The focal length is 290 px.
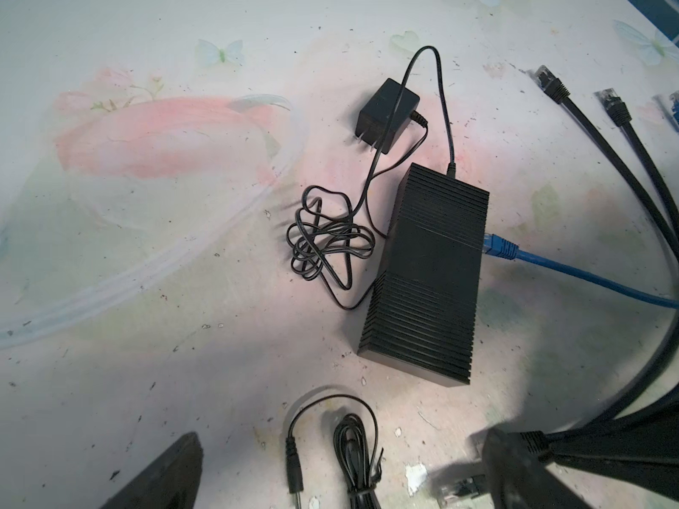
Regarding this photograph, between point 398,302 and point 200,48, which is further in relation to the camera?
point 200,48

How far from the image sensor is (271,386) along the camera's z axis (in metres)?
0.177

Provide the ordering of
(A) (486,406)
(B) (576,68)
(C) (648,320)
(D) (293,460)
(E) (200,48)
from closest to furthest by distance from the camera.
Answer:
(D) (293,460), (A) (486,406), (C) (648,320), (E) (200,48), (B) (576,68)

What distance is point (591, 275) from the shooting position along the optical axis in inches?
9.23

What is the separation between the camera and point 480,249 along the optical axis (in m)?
0.208

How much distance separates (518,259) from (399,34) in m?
0.266

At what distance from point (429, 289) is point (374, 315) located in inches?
1.67

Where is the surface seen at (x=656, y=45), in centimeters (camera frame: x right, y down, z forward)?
(42.2, -25.9, 40.5)

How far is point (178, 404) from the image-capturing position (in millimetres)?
166

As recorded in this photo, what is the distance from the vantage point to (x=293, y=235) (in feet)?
0.727

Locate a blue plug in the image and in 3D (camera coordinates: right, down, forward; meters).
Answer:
(500,249), at (0.126, -0.003, 0.222)

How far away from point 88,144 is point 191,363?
185 mm

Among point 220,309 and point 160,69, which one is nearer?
point 220,309

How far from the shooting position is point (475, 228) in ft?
0.703

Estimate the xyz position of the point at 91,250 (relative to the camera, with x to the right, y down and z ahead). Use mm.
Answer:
(-170, -3, 197)

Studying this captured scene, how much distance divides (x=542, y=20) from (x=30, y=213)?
0.569 metres

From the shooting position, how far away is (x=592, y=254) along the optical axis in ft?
0.835

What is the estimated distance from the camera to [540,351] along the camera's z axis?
0.211 meters
